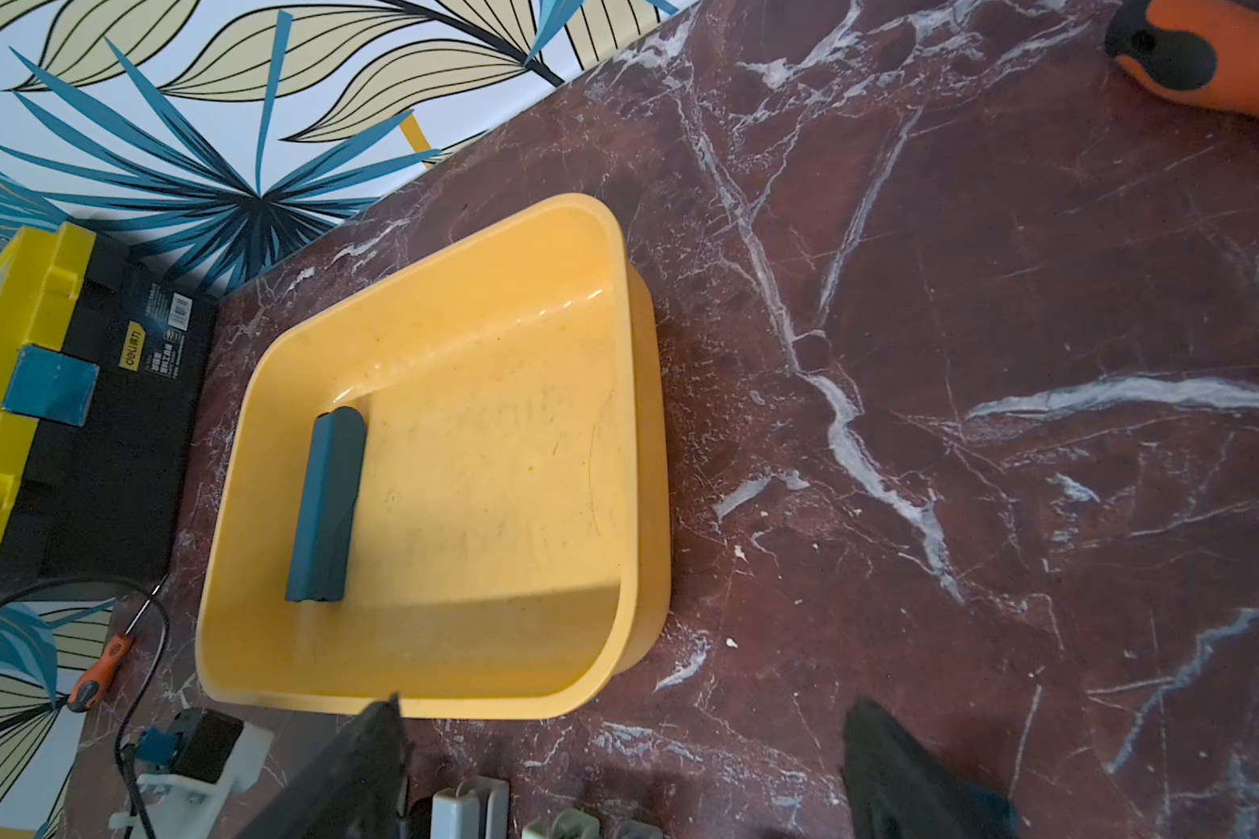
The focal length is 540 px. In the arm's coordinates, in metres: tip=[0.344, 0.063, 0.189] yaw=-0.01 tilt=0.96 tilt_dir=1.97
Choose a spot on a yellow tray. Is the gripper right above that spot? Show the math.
Yellow tray: pixel (488, 355)
Where the gripper would land: (820, 686)
Gap right in the picture ≈ -0.207 m
Gap up in the picture ≈ 0.202 m
Picture right, in the arm's axes = (cos(yaw), sin(yaw)) = (cos(-0.01), sin(-0.01)) = (1.000, -0.010)
Picture up, in the arm's axes = (-sin(yaw), cos(yaw)) = (0.010, 1.000)
Move = gap right * picture right + gap up * picture up = -0.207 * (1.000, -0.010) + 0.202 * (0.010, 1.000) = (-0.205, 0.204) m
Goal = tip + move = (0.344, 0.063) + (-0.205, 0.204) = (0.139, 0.267) m
Length of the move = sqrt((-0.205)^2 + 0.204^2) = 0.289 m
Lined up (within 0.02 m)? 0.289 >= 0.02, so no
